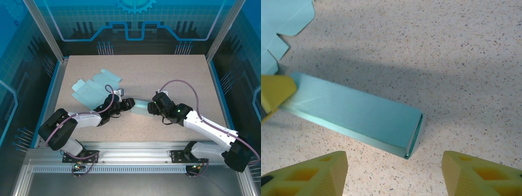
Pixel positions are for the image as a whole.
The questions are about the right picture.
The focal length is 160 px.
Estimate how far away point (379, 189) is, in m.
0.23
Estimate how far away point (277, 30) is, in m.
0.33
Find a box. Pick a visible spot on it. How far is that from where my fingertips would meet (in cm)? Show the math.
Where the fingertips would meet: pixel (394, 159), depth ≈ 9.3 cm
Box: pixel (355, 114), depth ≈ 14.0 cm
Forward = object depth − fingertip depth = 14.0 − 9.3 = 4.7 cm
Right of the fingertips ≈ -3.3 cm
Down from the fingertips ≈ -2.1 cm
Straight-line distance = √(forward² + right² + down²) = √(4.7² + (-3.3)² + (-2.1)²) = 6.1 cm
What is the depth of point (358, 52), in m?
0.28
